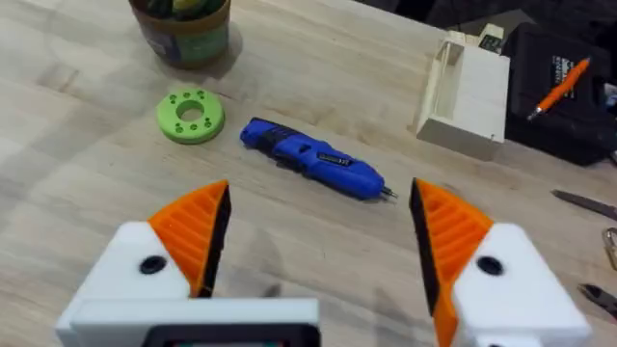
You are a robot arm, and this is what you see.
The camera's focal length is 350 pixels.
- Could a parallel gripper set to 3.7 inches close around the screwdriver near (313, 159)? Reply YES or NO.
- YES
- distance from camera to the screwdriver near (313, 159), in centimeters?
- About 46 centimeters
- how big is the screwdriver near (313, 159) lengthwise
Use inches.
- About 9 inches
